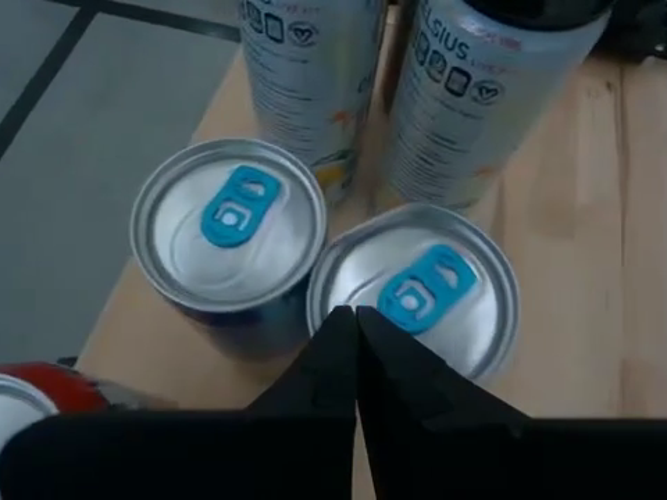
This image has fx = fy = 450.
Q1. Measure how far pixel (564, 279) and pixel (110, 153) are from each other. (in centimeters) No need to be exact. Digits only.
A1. 140

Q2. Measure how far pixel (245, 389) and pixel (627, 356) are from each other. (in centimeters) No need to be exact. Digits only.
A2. 34

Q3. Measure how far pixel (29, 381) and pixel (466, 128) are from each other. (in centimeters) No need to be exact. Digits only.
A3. 15

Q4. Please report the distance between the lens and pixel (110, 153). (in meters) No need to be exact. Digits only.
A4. 1.41

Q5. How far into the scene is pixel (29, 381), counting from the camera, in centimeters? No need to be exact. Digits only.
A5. 11

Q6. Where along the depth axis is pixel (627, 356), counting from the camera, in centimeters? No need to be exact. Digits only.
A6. 39

